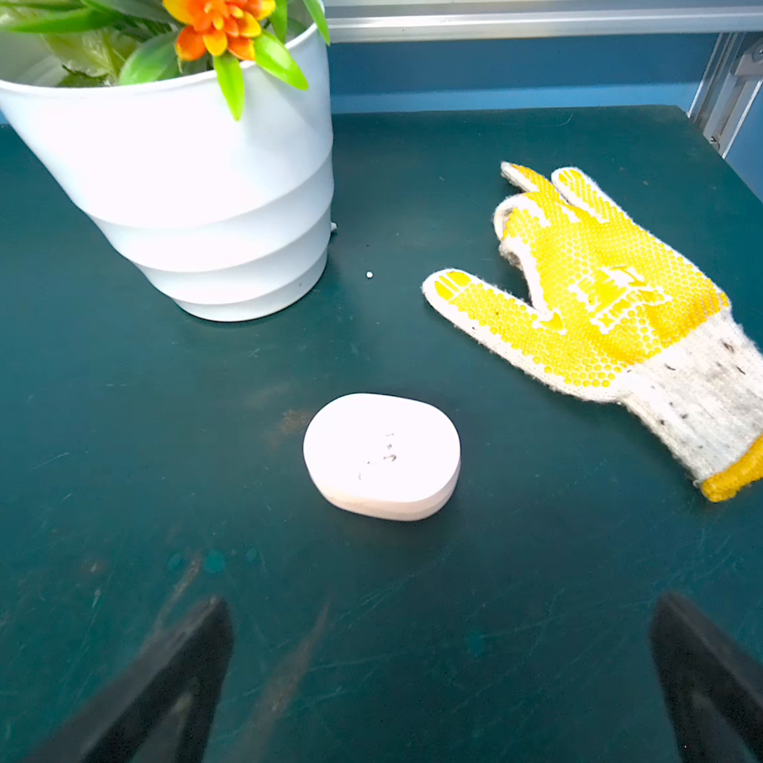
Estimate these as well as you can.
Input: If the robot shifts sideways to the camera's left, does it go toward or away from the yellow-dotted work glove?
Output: away from
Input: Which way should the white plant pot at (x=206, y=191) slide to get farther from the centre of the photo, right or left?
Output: left
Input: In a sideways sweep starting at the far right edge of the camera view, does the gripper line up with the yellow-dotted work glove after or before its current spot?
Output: before
